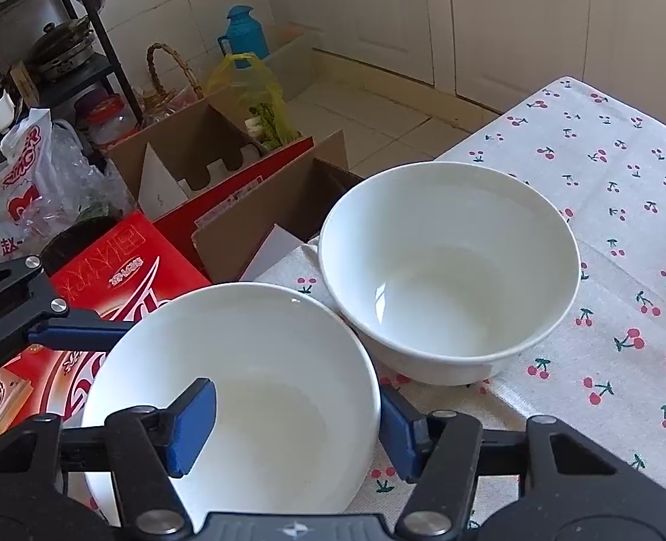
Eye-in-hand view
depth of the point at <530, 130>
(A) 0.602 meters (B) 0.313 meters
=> B
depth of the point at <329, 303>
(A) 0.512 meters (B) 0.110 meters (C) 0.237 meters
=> C
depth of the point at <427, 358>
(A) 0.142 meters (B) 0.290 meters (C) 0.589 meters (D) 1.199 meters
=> A
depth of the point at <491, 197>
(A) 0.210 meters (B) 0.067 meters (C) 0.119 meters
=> A
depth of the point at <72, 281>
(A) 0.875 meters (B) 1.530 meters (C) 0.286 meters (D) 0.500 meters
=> D
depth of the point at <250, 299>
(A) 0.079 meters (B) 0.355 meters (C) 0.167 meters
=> C
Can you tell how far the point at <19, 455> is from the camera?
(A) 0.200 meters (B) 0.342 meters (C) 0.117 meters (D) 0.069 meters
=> D
